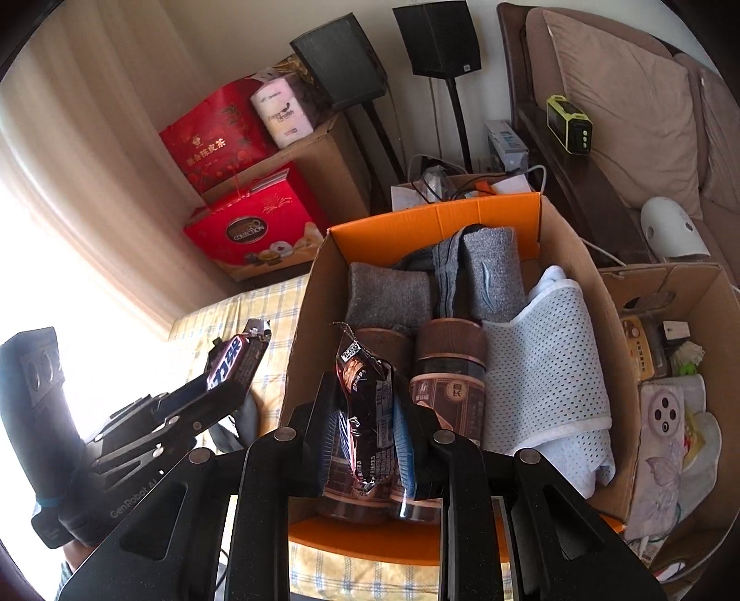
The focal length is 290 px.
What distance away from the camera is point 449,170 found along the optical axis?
0.777 m

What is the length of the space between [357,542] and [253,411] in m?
0.212

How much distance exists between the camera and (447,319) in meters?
0.225

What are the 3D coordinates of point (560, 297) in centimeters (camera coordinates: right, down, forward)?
(14.2, -0.7, 16.9)

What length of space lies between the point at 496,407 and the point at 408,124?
874 millimetres

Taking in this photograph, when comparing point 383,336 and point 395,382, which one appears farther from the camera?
point 383,336

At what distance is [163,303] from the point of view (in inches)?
20.98

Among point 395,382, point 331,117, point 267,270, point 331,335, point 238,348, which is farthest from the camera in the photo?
point 267,270

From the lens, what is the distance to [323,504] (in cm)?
17.6

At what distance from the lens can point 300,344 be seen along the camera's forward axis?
237 millimetres

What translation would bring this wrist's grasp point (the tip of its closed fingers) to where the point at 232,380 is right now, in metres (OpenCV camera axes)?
(-0.078, 0.007, 0.022)

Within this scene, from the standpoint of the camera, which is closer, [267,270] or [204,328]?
[204,328]

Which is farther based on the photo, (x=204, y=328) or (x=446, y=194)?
(x=446, y=194)

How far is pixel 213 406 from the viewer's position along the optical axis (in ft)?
0.446

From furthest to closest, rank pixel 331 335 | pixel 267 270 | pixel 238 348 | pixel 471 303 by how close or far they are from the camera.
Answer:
pixel 267 270 → pixel 331 335 → pixel 471 303 → pixel 238 348

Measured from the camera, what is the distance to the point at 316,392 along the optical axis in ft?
0.793

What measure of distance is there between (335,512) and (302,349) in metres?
0.137

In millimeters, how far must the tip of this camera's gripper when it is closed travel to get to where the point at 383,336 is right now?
110

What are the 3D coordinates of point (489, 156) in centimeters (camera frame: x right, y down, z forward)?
(44.9, -53.8, 83.9)

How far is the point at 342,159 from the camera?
57.2cm

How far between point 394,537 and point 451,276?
0.736 feet

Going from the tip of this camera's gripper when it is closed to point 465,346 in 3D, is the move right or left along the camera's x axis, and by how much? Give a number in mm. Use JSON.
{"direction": "right", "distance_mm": 79}

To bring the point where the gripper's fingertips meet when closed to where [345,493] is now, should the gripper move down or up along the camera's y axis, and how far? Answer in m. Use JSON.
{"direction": "down", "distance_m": 0.098}

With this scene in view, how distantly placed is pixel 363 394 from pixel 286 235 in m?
0.590

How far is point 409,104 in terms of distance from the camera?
70.5 cm

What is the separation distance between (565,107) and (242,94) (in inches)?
26.47

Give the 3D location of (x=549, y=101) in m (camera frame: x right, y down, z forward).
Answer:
(0.405, -0.447, 0.392)
